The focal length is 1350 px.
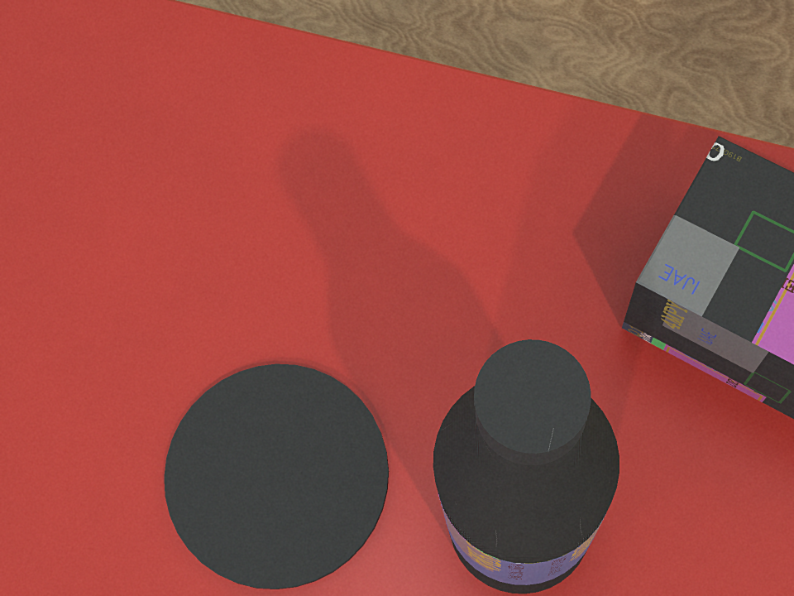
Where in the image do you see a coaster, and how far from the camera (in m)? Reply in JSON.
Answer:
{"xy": [276, 476], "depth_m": 0.577}

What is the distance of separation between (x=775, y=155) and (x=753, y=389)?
4.45 inches

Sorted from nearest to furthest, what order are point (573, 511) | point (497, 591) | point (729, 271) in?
point (573, 511)
point (729, 271)
point (497, 591)

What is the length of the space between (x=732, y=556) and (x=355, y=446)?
0.163 metres

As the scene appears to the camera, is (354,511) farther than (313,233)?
No

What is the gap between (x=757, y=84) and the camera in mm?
1168

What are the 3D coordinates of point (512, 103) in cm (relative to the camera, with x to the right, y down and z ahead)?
(5.3, -9.0, 62.4)

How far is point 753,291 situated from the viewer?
52.0cm

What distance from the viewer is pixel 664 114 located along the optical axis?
1.274 meters

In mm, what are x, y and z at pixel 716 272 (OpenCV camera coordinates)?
(124, -10, 524)

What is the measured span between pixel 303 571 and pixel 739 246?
22.2cm

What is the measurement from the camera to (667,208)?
0.604 metres

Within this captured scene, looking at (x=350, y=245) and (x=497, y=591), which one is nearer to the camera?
(x=497, y=591)

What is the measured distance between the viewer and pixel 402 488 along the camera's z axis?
1.887 ft

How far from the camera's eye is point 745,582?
553 millimetres

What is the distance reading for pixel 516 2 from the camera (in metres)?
1.159

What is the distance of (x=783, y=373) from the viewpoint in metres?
0.527

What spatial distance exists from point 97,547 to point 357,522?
11.2 cm
